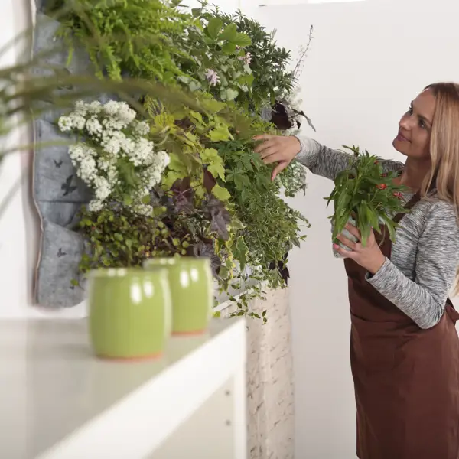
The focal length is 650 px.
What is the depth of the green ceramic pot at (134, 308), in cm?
85.1
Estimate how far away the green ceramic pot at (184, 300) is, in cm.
103.1
